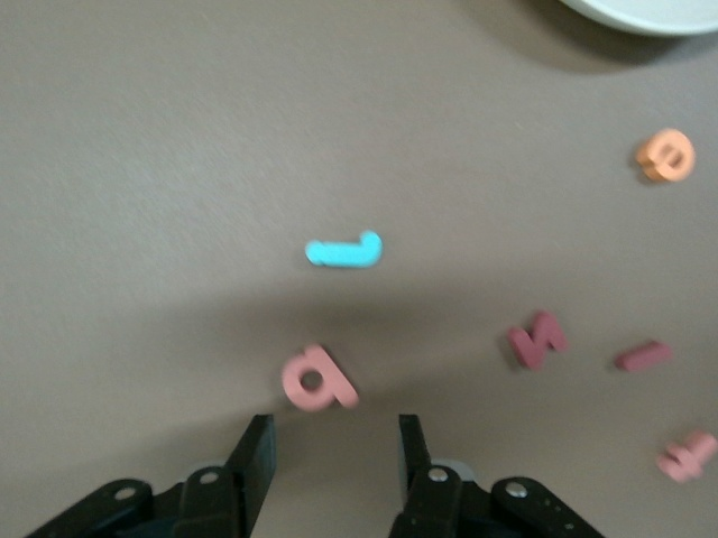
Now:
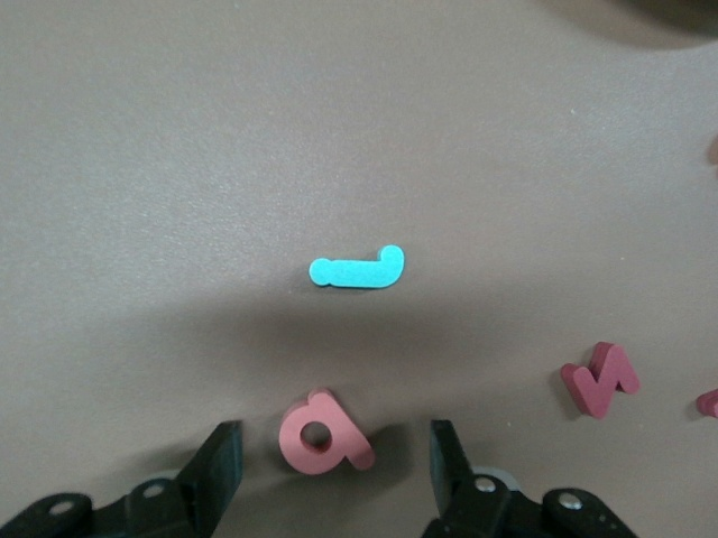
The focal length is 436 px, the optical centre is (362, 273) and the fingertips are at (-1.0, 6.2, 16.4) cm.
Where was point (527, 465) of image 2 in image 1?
[480, 409]
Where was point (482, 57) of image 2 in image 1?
[445, 81]
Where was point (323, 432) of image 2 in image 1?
[317, 379]
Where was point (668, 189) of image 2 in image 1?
[595, 189]
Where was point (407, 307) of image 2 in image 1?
[384, 287]
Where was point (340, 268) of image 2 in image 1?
[331, 252]
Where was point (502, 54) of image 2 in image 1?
[461, 78]
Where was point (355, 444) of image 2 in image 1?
[342, 388]
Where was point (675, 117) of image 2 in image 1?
[603, 130]
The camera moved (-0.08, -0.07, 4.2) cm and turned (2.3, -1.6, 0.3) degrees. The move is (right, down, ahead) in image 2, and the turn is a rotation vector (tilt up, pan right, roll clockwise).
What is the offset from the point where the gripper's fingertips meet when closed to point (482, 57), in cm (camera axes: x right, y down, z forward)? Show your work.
In image 1: (445, 81)
Lens distortion: small
Without the rotation = (445, 81) rotated by (-2.3, 1.6, -0.3) degrees = (455, 100)
Disparity in y = 100 - 57 = 43 px
Pixels from centre = 100 - 273 = -173 px
Depth = (focal length * move down - pixels from centre * move ahead) / disparity = (436 * (-0.07) - (-173) * 4.2) / 43 = (-30.52 - (-726.6)) / 43 = 696.08 / 43 = 16.2 cm
Right of the camera = (x - centre x) * depth / focal length = (482 - 362) * 16.2 / 436 = 4.5 cm
Down from the camera = (y - centre y) * depth / focal length = (57 - 273) * 16.2 / 436 = -8.0 cm
Offset = (right, down, depth) - fingertips = (4.5, -8.0, 16.2) - (-1.0, 6.2, 16.4) = (5.5, -14.2, -0.2) cm
Would closing now pinch that exact spot? no
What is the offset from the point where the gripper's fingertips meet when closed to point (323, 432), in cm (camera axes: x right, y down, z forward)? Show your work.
In image 1: (317, 379)
Lens distortion: small
Without the rotation = (317, 379) rotated by (-2.3, 1.6, -0.3) degrees = (329, 398)
Disparity in y = 398 - 432 = -34 px
Pixels from centre = 398 - 273 = 125 px
Depth = (focal length * move down - pixels from centre * move ahead) / disparity = (436 * (-0.07) - 125 * 4.2) / (-34) = (-30.52 - 525) / (-34) = -555.52 / (-34) = 16.3 cm
Right of the camera = (x - centre x) * depth / focal length = (323 - 362) * 16.3 / 436 = -1.5 cm
Down from the camera = (y - centre y) * depth / focal length = (432 - 273) * 16.3 / 436 = 5.9 cm
Offset = (right, down, depth) - fingertips = (-1.5, 5.9, 16.3) - (-1.0, 6.2, 16.4) = (-0.5, -0.3, -0.1) cm
Would closing now pinch that exact spot? yes
